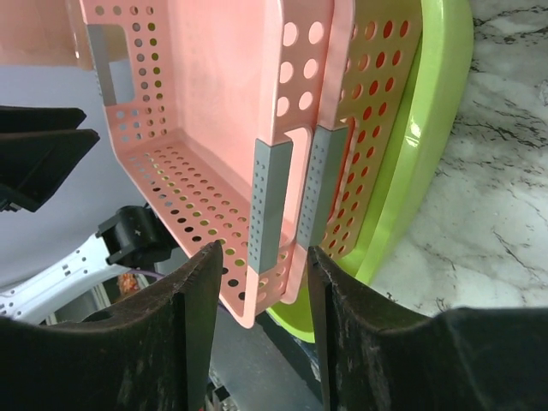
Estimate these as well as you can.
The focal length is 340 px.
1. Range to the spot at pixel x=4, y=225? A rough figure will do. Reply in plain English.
The range from the camera to the spot at pixel x=4, y=225 is 0.66 m.
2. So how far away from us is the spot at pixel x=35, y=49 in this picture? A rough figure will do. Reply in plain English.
From where the picture was taken, the spot at pixel x=35, y=49 is about 0.38 m away.
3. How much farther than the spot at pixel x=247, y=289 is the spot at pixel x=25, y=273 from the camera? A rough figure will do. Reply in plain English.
In this image, the spot at pixel x=25, y=273 is behind the spot at pixel x=247, y=289 by roughly 0.54 m.
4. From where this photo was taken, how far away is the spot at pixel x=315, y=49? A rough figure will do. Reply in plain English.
The camera sees the spot at pixel x=315, y=49 at a depth of 0.14 m.
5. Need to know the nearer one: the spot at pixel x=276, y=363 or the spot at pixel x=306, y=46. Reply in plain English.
Out of the spot at pixel x=276, y=363 and the spot at pixel x=306, y=46, closest to the camera is the spot at pixel x=306, y=46.
